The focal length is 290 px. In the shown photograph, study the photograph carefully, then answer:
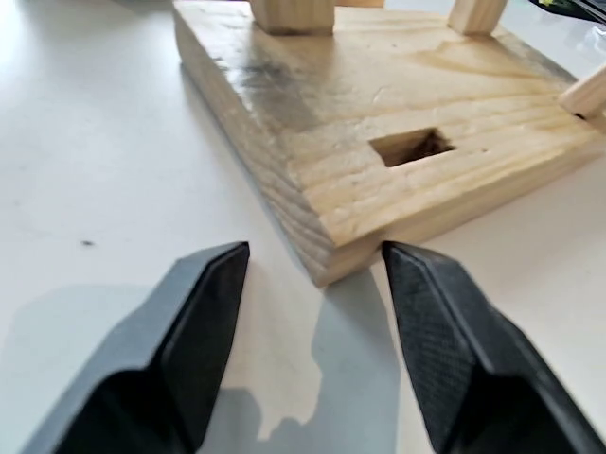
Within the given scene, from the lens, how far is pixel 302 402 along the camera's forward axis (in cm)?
8.5

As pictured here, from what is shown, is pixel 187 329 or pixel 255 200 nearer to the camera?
pixel 187 329

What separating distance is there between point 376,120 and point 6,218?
136 mm

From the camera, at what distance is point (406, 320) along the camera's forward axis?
76 mm

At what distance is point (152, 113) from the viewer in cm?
13.7

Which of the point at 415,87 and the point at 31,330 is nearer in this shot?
the point at 31,330

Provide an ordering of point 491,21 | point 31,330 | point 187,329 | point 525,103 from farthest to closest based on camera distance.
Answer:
point 491,21 → point 525,103 → point 31,330 → point 187,329

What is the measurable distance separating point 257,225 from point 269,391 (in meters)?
0.06

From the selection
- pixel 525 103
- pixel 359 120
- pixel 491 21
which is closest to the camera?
pixel 359 120

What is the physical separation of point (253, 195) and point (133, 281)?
5.5cm

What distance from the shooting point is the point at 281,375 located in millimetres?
88

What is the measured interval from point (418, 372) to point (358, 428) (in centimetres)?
2.9

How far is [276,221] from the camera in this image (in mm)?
118

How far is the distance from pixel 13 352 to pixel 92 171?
0.221 feet

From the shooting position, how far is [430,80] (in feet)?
0.47

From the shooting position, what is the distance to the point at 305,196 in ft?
0.29

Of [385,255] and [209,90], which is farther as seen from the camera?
[209,90]

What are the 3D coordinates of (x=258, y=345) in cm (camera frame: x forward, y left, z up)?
(9.1, 1.6, -3.3)

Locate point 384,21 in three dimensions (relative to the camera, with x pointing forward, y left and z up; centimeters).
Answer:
(17.3, -4.7, 13.2)

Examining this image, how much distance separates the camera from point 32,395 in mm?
73

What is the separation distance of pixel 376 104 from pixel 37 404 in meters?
0.15

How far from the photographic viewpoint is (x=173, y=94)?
148 mm

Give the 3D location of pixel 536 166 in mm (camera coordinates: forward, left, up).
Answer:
(128, -102, 33)
